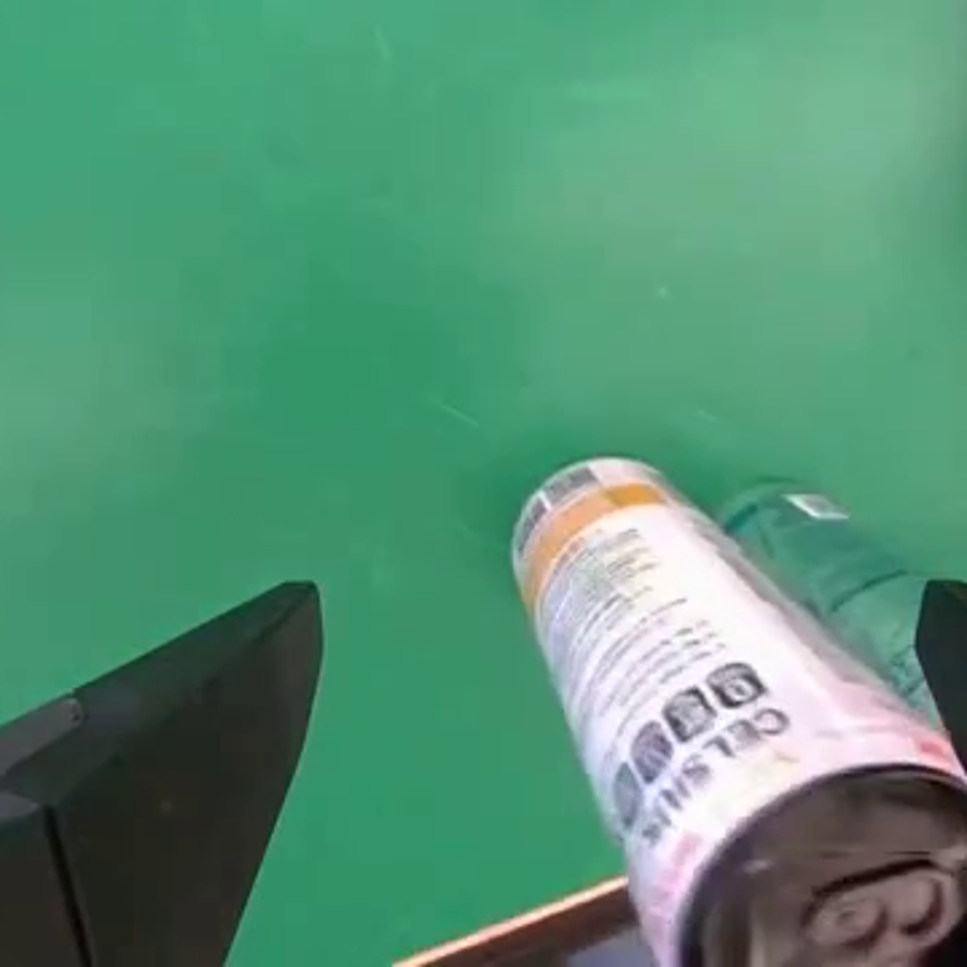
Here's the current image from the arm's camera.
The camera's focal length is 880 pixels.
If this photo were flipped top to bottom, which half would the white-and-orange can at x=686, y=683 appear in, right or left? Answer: Right.
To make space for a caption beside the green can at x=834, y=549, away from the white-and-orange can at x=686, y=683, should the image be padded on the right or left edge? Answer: Right.
